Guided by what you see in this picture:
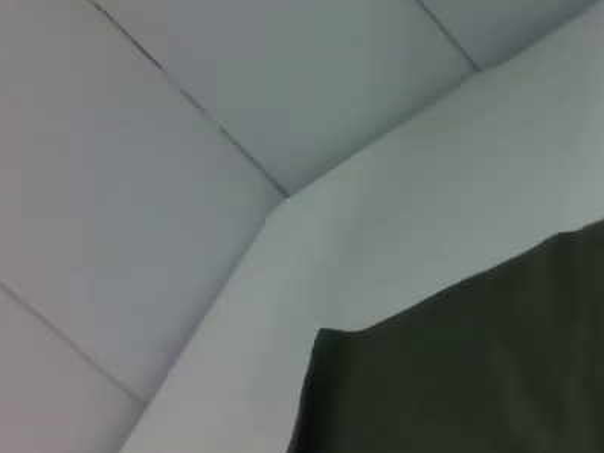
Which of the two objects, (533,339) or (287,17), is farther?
(287,17)

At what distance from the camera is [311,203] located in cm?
120.1

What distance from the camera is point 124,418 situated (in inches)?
43.05

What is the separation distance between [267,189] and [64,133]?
0.305 metres

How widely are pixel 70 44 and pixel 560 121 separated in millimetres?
681

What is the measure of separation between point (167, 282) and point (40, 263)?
16.6 centimetres

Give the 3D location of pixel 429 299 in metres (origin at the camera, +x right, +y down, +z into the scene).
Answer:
(0.097, 0.056, 0.704)

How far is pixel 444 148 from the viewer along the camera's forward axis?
0.962 m

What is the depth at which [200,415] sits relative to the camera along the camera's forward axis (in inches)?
36.27

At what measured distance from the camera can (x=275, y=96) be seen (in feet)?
4.026

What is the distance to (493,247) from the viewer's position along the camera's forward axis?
692 mm

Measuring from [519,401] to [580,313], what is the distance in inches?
2.54

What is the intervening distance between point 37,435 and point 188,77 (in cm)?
50.2

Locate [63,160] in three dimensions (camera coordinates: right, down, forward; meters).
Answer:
(-0.287, -0.080, 1.146)

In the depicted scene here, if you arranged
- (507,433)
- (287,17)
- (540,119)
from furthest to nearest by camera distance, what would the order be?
1. (287,17)
2. (540,119)
3. (507,433)

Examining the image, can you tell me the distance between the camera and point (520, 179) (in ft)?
2.452

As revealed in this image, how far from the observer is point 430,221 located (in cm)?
83.4

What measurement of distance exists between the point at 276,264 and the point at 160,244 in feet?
0.572

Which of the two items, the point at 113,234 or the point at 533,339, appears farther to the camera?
the point at 113,234

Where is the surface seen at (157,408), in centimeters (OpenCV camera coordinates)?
(-15.7, 19.9, 104.5)

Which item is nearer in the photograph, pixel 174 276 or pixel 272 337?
pixel 272 337

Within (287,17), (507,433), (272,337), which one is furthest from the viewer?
(287,17)

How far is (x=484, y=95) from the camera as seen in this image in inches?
39.13
